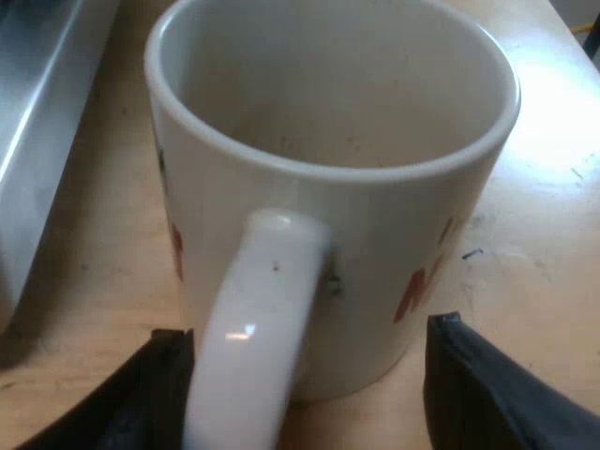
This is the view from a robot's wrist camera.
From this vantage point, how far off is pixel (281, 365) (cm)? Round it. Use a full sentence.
From the lens, pixel (281, 365) is about 9 centimeters away.
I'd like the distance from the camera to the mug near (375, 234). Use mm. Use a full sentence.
Measured from the camera, the mug near (375, 234) is 112 millimeters away.
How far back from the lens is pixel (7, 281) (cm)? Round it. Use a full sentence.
The distance between the lens and pixel (7, 281) is 16 centimeters.
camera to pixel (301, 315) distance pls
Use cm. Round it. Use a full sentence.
The distance between the lens and pixel (301, 315) is 10 centimeters.
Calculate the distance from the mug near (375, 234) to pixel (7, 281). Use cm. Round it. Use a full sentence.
Measured in 3D, the distance from the mug near (375, 234) to pixel (7, 281) is 11 centimeters.
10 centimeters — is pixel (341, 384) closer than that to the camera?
No.
